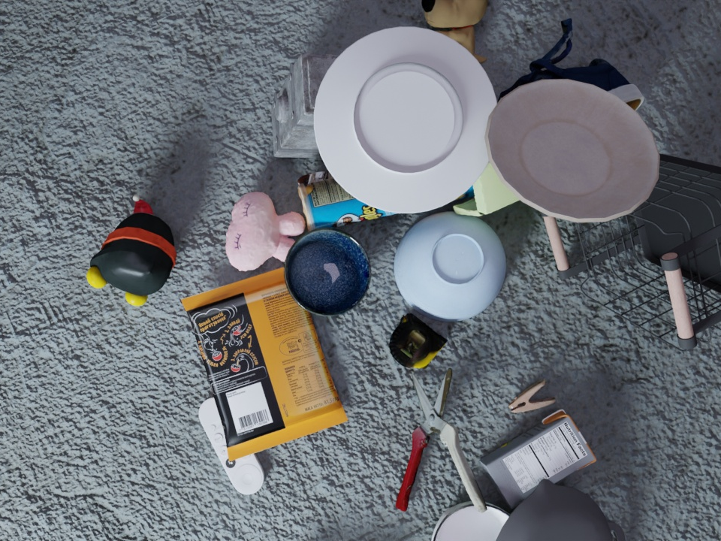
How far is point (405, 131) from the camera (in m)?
0.762
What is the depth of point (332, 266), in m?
0.872
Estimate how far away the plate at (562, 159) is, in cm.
75.6
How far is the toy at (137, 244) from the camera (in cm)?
90.7
